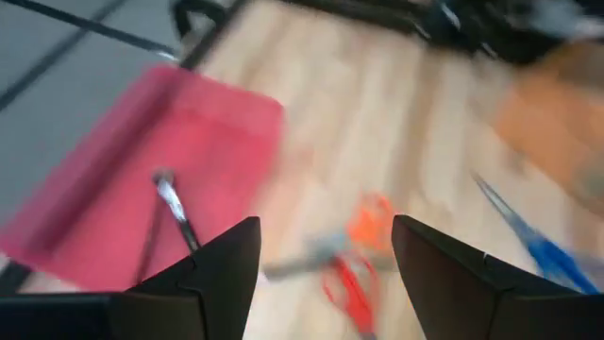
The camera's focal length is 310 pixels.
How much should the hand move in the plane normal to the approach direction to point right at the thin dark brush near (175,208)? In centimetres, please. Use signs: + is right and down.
[-15.9, 10.2]
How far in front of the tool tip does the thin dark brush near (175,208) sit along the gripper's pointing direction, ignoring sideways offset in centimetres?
21.8
